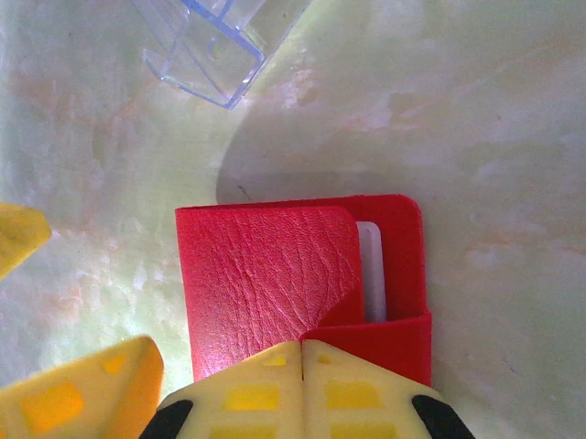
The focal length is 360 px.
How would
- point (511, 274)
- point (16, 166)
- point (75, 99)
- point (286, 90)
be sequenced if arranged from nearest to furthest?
point (511, 274) < point (286, 90) < point (75, 99) < point (16, 166)

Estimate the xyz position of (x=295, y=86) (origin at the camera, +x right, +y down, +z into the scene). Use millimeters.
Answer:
(0, -40, 107)

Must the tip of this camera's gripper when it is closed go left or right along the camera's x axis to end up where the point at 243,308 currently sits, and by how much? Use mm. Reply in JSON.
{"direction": "left", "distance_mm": 18}

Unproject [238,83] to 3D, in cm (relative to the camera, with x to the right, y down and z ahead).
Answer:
(-1.9, -4.5, 11.8)

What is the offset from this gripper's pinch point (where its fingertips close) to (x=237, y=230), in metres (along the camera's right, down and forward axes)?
(-0.019, -0.033, 0.014)

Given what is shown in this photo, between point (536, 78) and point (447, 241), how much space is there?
1.59 inches

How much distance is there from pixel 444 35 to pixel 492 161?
0.03 metres

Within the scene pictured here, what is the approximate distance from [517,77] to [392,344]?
0.220 ft

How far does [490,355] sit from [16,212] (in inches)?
6.99

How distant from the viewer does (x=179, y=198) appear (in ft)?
0.46

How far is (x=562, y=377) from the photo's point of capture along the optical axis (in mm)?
79

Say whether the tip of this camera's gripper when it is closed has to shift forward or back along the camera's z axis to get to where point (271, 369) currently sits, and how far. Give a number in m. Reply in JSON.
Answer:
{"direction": "back", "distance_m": 0.017}

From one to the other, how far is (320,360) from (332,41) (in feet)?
0.27

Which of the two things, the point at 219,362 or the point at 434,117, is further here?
the point at 219,362

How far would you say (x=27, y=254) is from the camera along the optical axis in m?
0.15

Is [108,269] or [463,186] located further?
[108,269]

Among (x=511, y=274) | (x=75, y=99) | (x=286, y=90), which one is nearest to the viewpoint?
(x=511, y=274)

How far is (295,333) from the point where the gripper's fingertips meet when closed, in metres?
0.008

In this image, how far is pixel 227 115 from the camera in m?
0.12

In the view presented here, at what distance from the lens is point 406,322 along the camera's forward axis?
0.09 m

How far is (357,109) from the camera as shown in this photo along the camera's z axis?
9.7 centimetres

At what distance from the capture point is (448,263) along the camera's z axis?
89mm

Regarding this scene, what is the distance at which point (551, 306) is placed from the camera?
0.08 meters

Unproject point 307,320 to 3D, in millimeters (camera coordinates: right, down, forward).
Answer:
(3, 27, 96)

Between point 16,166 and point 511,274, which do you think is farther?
point 16,166

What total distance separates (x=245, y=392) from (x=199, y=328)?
5.8cm

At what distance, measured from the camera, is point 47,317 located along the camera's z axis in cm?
22.5
